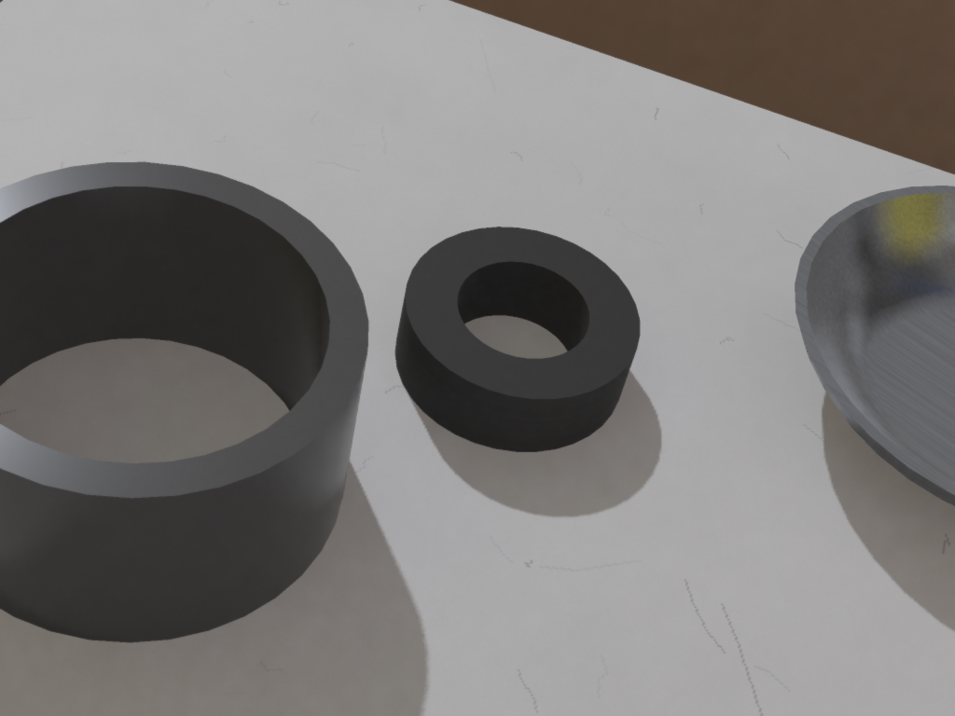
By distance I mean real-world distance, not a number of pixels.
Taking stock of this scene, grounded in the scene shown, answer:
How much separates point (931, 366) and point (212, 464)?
203 mm

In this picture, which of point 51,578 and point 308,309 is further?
point 308,309

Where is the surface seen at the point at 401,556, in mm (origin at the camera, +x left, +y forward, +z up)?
(17, 348, -43)

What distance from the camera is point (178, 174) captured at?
1.139 feet

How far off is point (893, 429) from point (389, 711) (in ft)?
0.490

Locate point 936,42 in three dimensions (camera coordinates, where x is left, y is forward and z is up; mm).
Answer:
(-227, 789, 156)

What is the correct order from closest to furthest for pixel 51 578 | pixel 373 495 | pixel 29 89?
pixel 51 578, pixel 373 495, pixel 29 89

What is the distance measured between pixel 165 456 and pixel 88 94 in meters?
0.128

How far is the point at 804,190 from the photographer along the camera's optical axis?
457mm

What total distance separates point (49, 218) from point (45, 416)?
0.047 metres

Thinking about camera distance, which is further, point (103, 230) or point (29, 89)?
point (29, 89)

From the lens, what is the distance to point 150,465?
11.53 inches

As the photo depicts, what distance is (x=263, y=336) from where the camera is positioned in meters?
0.365

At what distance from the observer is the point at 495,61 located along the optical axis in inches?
18.69

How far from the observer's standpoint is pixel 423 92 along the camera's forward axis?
45.9 cm

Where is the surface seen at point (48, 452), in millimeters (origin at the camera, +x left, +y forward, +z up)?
(78, 291, -17)

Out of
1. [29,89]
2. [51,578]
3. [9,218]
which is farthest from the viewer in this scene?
[29,89]

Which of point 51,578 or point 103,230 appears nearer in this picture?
point 51,578

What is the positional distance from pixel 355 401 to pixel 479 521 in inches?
2.09

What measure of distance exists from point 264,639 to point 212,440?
0.053 metres

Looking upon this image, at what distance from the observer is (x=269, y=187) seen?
1.380 ft

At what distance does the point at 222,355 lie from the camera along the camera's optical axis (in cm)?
37.8

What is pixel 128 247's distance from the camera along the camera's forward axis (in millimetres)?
355
